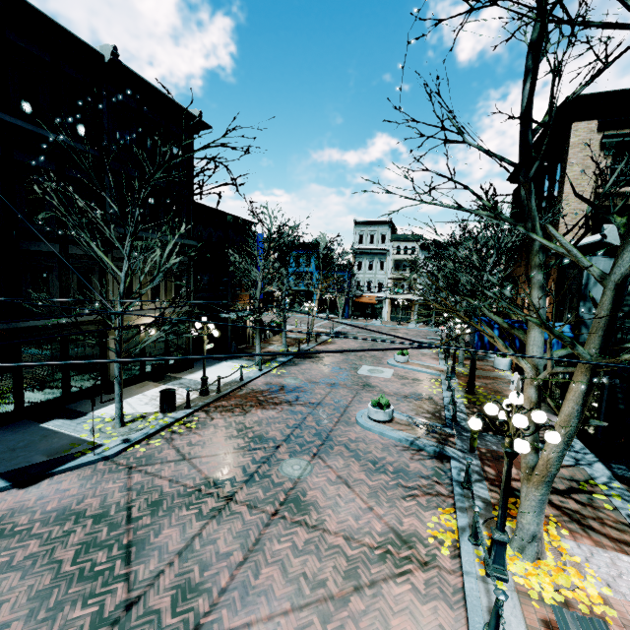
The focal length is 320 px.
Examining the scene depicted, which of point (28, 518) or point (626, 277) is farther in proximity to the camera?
point (28, 518)

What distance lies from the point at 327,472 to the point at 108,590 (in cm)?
559

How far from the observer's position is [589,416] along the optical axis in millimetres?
11648

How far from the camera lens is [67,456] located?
948cm

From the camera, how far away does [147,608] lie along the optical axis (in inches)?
214

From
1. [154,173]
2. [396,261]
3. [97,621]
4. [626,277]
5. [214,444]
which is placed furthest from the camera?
[396,261]

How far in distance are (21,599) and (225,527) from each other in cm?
354

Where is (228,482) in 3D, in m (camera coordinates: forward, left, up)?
(8.80, 2.41, -4.69)

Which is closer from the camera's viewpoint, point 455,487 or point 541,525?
point 541,525

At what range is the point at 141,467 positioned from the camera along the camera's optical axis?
30.7 ft

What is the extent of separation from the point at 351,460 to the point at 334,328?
89.8ft

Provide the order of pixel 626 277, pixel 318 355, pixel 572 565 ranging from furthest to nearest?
pixel 318 355, pixel 572 565, pixel 626 277

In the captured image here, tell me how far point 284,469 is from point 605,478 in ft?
31.8

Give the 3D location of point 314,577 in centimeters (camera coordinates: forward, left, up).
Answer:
(613, 1, -511)

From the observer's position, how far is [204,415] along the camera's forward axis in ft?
42.2

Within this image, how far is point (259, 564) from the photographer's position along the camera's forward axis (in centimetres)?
635

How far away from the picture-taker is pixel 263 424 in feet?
40.5

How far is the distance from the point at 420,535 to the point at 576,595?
9.19 feet

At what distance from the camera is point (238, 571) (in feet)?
20.3

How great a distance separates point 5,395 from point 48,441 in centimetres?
272

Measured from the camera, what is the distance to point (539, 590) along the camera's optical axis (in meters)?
5.90

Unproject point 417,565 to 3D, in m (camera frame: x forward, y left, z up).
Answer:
(6.48, -2.12, -5.16)

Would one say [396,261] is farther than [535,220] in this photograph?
Yes
